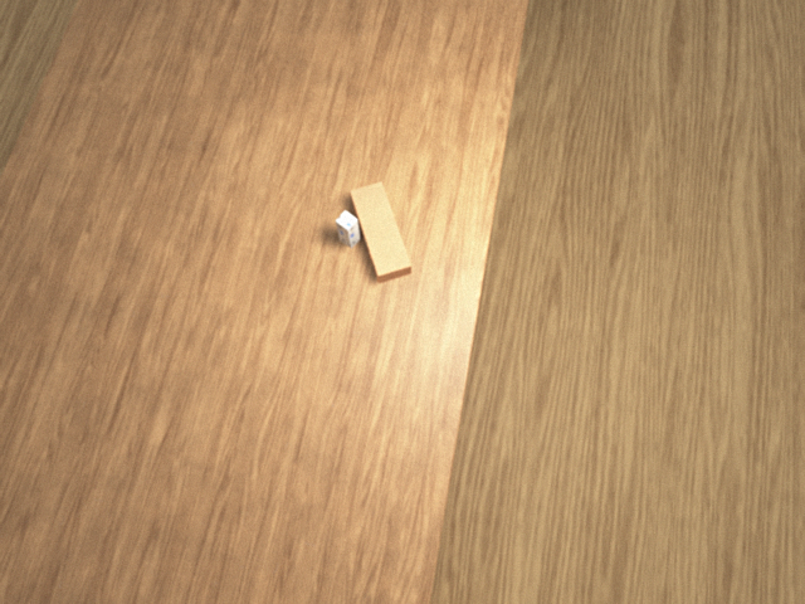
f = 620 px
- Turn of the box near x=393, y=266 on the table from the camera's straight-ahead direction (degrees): 19
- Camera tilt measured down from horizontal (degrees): 72
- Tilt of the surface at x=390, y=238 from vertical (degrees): 90
